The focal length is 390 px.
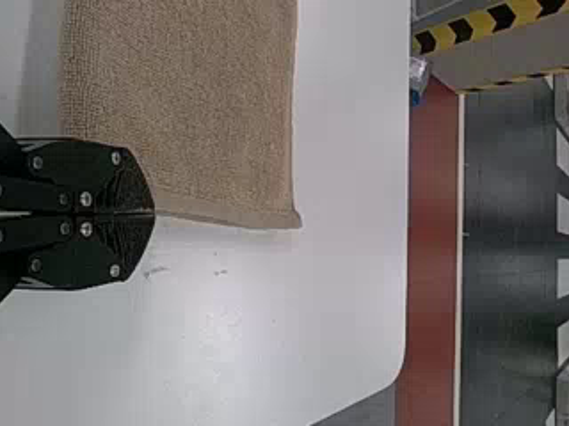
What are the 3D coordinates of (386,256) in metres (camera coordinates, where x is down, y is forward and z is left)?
(0.048, 0.428, -0.113)

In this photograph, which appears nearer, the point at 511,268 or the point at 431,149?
the point at 431,149

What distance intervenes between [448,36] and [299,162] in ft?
6.916

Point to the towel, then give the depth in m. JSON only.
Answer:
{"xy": [185, 107], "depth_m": 0.240}

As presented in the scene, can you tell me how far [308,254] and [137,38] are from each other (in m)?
0.208

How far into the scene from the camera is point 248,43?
0.279m

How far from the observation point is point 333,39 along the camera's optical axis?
1.202 feet

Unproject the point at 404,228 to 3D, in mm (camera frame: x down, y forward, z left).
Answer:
(18, 457, -142)

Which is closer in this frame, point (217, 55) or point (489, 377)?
point (217, 55)

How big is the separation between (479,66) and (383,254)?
2.339m

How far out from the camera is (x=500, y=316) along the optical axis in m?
3.536

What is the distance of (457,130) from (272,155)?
2.944 metres

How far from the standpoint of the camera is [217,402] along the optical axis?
0.263 meters

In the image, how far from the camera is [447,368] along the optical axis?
2.689 metres

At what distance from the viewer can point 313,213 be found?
34.1cm

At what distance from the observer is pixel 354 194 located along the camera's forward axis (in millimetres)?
388

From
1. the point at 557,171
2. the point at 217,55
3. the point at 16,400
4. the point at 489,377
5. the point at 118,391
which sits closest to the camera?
the point at 16,400

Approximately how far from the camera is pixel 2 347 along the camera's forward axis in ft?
0.579
